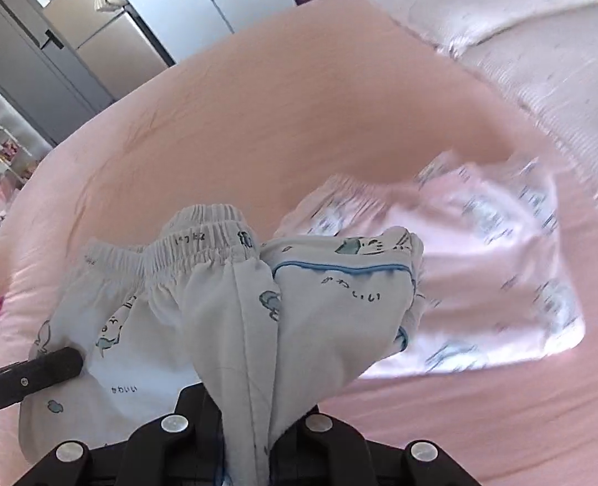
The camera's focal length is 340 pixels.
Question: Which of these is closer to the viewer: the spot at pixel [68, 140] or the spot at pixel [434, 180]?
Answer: The spot at pixel [434, 180].

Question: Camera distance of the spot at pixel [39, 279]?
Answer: ~535mm.

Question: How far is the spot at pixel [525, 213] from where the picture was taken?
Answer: ~211mm.

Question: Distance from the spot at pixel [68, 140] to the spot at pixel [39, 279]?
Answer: ~915mm.

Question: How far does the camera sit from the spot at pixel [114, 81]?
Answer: ~1770mm.

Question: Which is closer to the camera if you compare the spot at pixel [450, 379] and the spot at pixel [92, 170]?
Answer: The spot at pixel [450, 379].

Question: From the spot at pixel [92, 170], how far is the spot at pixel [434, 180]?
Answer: ~807mm.

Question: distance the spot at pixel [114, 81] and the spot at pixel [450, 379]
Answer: ~2306mm.

